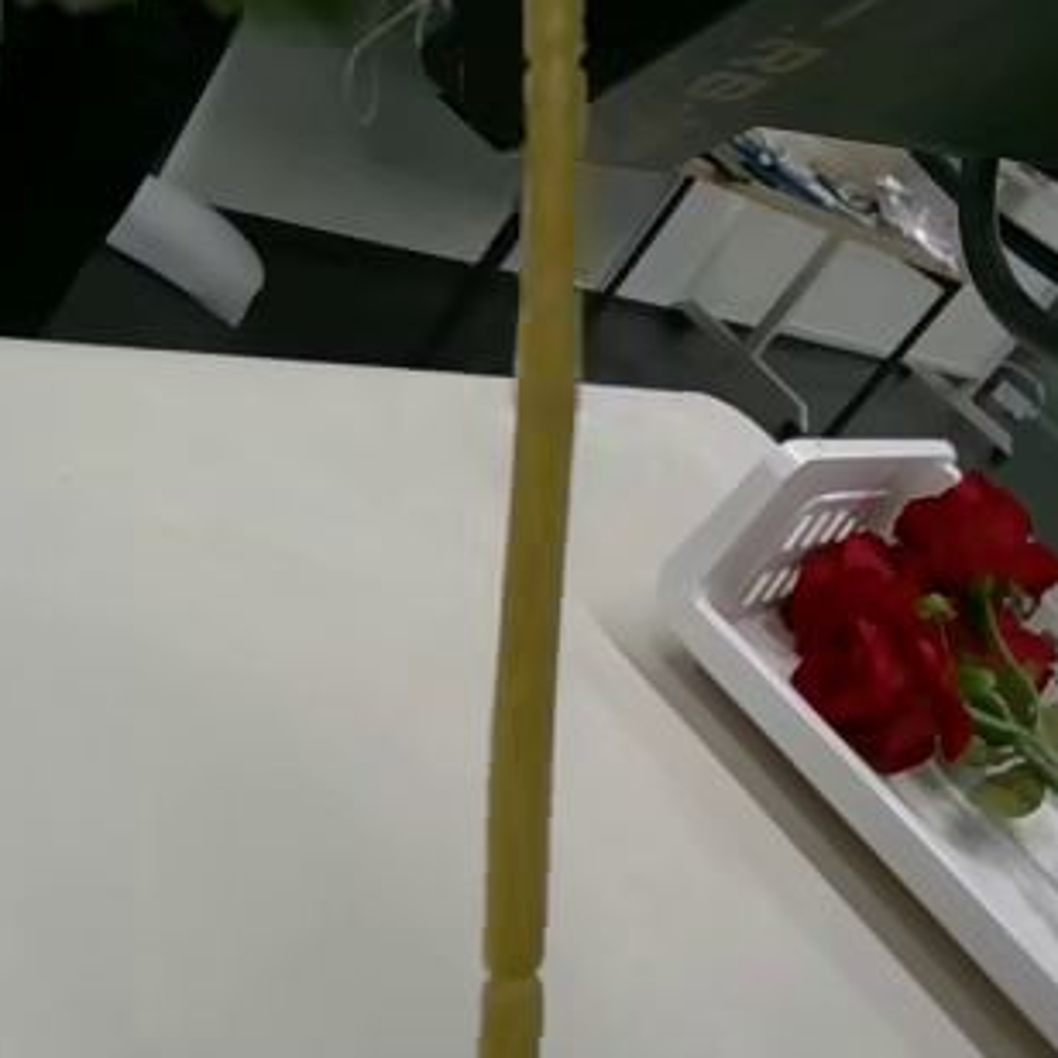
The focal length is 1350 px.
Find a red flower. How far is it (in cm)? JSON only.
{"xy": [973, 530], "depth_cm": 73.3}
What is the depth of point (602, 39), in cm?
12.4
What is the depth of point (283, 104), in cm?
259.9
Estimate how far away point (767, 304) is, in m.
4.26
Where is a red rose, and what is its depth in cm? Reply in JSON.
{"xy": [887, 688], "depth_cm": 63.5}
